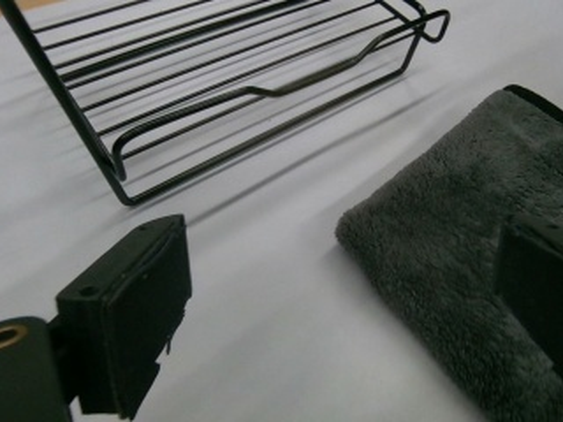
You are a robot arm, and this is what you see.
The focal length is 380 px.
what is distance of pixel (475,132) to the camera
19.1 centimeters.

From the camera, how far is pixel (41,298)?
16.2 centimeters.

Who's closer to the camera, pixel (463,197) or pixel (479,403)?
Pixel (479,403).

